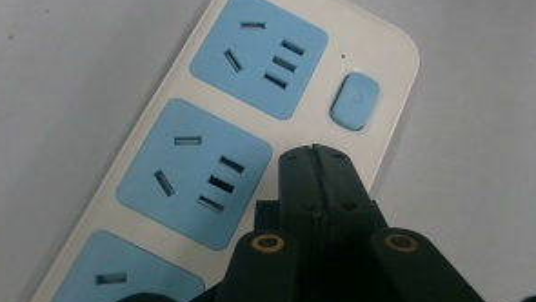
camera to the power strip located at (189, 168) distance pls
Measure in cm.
11.3 cm

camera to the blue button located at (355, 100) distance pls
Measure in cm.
12.3 cm

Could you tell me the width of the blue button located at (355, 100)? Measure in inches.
0.5 in

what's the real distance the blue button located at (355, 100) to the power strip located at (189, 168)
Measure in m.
0.055 m

